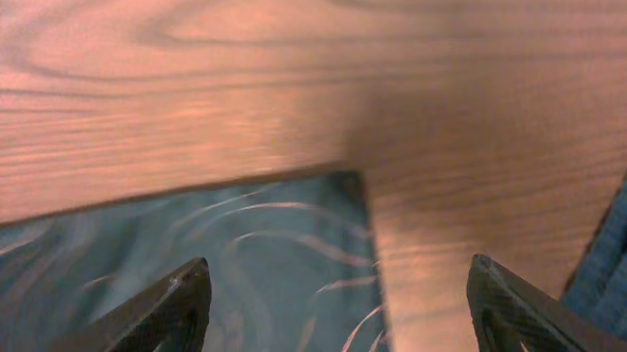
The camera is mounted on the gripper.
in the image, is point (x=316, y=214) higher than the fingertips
Yes.
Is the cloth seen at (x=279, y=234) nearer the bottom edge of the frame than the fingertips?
No.
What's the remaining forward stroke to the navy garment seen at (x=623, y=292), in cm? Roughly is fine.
Roughly 6 centimetres.
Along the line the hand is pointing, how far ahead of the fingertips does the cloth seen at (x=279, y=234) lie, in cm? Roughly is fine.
Roughly 9 centimetres.
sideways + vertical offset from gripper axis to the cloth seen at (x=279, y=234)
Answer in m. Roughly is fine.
0.03 metres left, 0.05 metres down.
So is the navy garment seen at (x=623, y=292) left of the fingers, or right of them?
Right.
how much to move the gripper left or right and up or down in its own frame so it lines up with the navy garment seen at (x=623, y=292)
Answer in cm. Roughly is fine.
14 centimetres right, 6 centimetres down.
